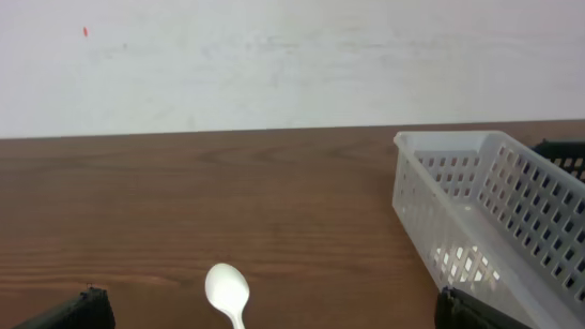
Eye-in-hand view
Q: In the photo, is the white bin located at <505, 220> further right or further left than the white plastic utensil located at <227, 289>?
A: right
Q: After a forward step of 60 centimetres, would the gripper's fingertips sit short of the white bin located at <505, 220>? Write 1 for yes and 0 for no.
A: 0
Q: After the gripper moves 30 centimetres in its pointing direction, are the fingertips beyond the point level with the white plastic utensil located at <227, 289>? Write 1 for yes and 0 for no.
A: 1
